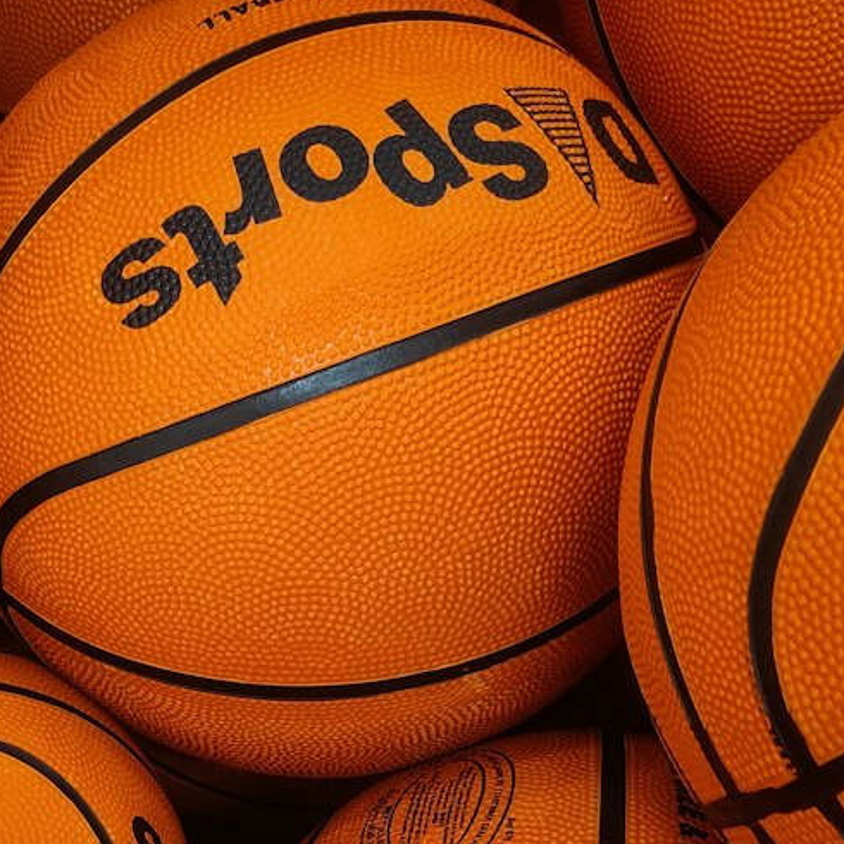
Where along the depth axis is the brand logo on basketball at <381, 167>, counting from the camera?
Answer:
53.3 centimetres
